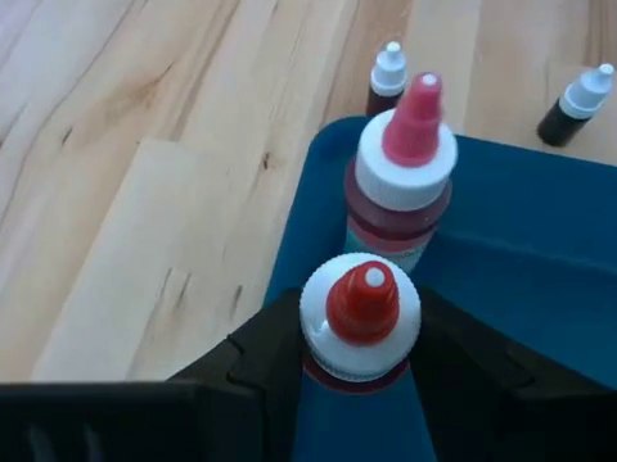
depth from camera for pixel [408, 212]
Answer:
4.7 inches
Where along the depth axis is the pink bottle at pixel [402, 180], counting from the camera?
Answer:
4.3 inches
Which would the camera see as farther away: pixel [481, 238] or the small red food coloring bottle at pixel [356, 320]?
Answer:
pixel [481, 238]
Give me the depth of pixel [63, 176].
Answer:
9.2 inches
What's the distance from my viewpoint to pixel [455, 67]?
Answer:
9.9 inches
